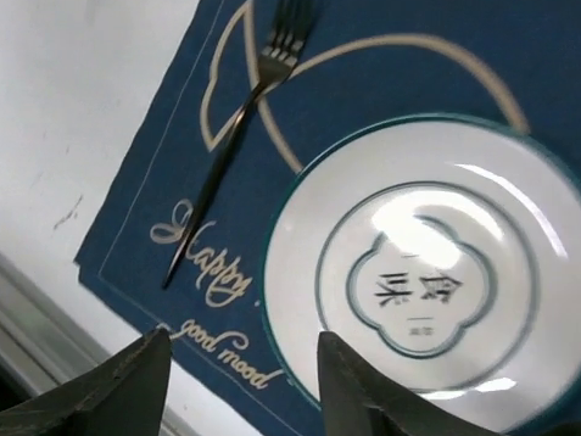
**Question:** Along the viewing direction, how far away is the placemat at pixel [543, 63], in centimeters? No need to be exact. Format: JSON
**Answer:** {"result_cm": 24}

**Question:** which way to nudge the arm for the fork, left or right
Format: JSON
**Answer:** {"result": "right"}

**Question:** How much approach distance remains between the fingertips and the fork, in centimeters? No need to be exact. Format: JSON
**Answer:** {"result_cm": 24}

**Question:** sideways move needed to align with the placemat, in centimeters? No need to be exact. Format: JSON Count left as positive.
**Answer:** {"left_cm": -15}

